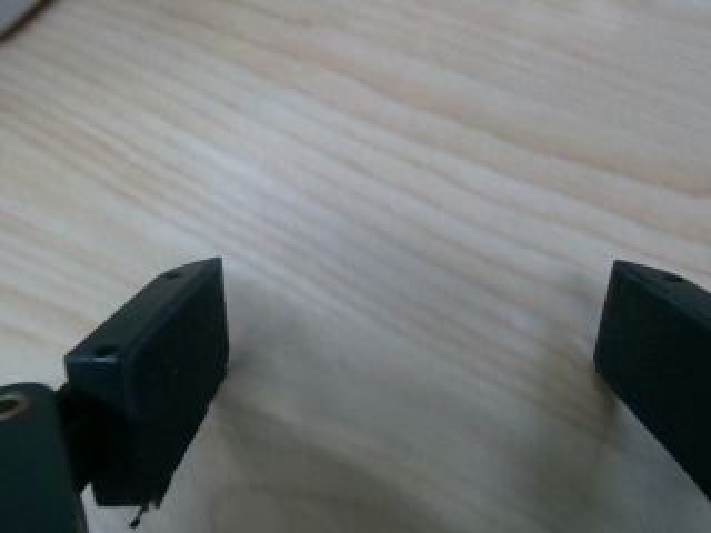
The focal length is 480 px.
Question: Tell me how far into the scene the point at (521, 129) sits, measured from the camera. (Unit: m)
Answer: Roughly 0.135 meters from the viewpoint.

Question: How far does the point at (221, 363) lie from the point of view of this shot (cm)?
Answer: 10.1 centimeters from the camera.

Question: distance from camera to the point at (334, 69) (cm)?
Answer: Roughly 14.8 centimeters from the viewpoint.

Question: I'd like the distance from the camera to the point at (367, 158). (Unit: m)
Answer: That's 0.131 meters.

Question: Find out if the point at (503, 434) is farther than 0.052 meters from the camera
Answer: Yes.

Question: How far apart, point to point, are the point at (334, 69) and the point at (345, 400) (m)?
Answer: 0.100 meters or so.

